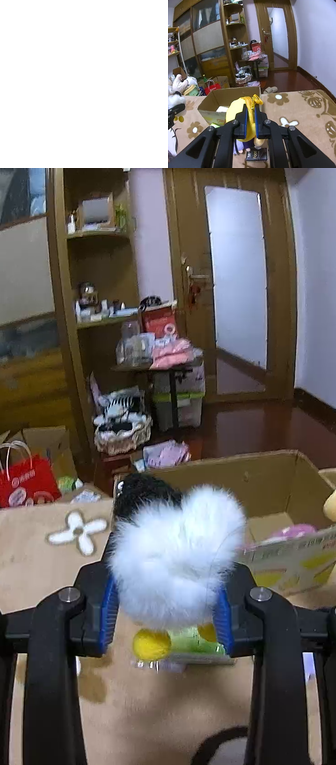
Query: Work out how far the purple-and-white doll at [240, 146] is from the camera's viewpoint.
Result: 18.4 cm.
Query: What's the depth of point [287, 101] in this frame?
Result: 36.8 cm.
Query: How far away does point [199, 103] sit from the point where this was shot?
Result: 45.5 cm.
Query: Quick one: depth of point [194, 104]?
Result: 45.2 cm.
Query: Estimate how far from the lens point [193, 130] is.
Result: 26.7 cm.
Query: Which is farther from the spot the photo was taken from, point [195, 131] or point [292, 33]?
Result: Point [292, 33].
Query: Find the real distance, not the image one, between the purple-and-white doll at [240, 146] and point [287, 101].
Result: 30.0 cm.
